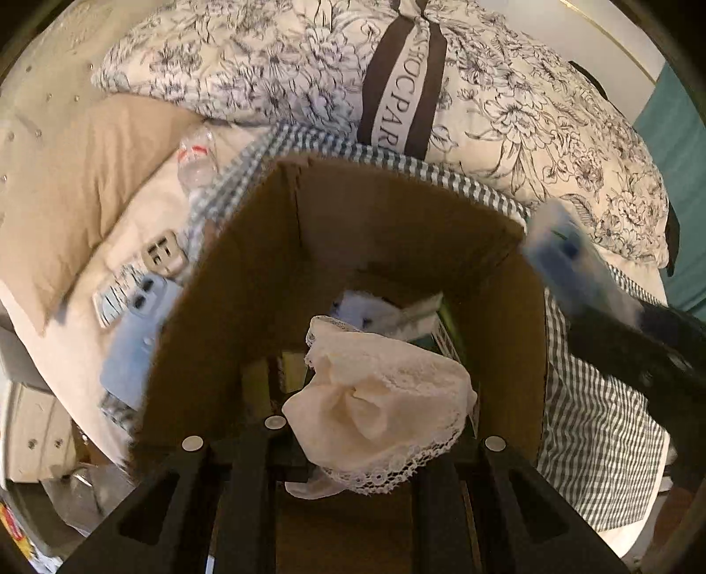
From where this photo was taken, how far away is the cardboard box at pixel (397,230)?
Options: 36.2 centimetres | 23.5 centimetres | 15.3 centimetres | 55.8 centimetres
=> 23.5 centimetres
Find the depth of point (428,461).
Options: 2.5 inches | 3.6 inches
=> 2.5 inches
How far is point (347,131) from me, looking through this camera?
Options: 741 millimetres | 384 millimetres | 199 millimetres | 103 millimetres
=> 384 millimetres
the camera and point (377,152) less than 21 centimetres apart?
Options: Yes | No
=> No
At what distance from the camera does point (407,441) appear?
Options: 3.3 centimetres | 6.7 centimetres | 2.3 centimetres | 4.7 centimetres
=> 6.7 centimetres
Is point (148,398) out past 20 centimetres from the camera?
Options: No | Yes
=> No
